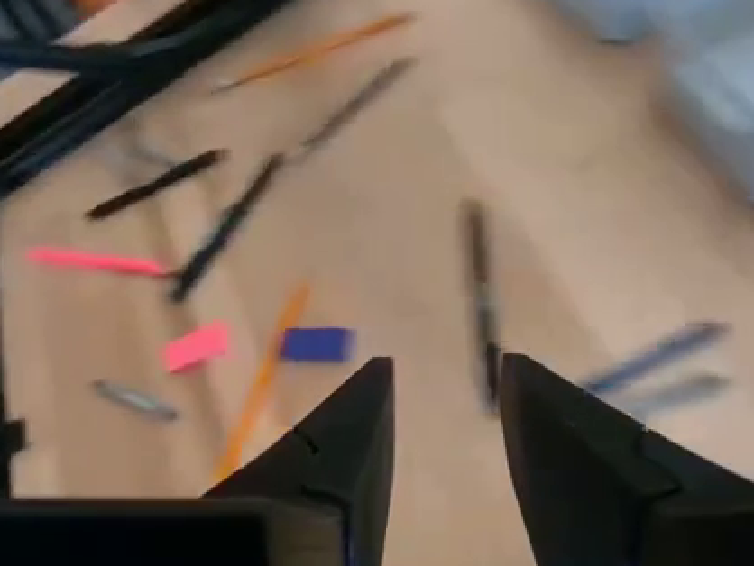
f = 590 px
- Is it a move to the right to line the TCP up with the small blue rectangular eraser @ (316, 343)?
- nope
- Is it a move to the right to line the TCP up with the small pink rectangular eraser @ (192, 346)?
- nope
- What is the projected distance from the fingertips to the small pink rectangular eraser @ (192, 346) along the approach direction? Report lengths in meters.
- ~0.286 meters
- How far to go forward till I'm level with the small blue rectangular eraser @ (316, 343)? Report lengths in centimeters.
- ~25.4 centimeters
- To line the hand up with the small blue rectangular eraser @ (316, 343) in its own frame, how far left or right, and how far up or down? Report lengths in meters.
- left 0.059 meters, then down 0.122 meters
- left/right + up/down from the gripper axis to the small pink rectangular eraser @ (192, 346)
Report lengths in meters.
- left 0.155 meters, then down 0.141 meters
